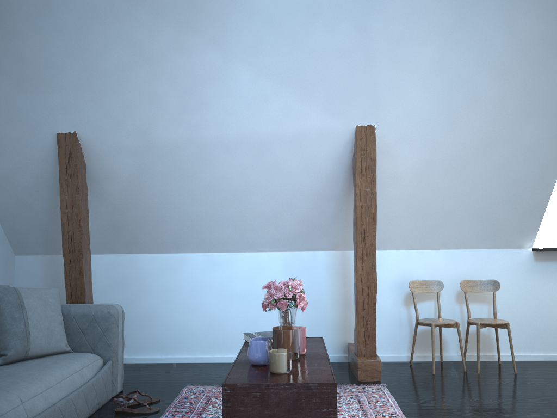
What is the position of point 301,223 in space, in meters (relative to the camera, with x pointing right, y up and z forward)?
(0.19, -0.12, 4.06)

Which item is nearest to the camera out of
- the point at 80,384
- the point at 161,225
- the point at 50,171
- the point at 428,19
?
the point at 80,384

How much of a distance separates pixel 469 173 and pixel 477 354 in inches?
55.0

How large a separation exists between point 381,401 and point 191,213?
2054 mm

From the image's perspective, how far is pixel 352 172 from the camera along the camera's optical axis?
3760 millimetres

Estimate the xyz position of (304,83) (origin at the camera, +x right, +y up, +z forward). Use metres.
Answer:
(0.18, 0.87, 3.34)

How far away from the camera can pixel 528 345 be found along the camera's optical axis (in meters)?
4.12

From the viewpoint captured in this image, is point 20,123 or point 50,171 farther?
point 50,171

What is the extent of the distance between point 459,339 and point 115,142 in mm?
3072

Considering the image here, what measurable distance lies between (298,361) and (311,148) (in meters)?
1.89

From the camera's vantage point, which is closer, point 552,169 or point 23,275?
point 552,169

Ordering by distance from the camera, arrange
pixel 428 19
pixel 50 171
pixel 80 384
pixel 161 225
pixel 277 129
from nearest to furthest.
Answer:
pixel 80 384 < pixel 428 19 < pixel 277 129 < pixel 50 171 < pixel 161 225

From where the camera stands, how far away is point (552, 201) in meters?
18.5

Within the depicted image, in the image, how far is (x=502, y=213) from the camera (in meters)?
3.97

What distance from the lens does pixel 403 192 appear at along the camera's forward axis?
152 inches

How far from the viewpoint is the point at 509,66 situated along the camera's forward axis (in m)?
3.25

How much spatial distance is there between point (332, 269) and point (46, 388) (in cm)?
244

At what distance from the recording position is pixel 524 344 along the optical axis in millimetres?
4122

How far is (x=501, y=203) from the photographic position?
12.8 ft

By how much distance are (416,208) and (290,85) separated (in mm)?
1476

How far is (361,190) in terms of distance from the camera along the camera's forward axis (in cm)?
356

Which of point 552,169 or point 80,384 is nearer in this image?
point 80,384

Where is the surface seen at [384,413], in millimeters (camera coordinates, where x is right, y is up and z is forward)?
(623, -1201, 2828)
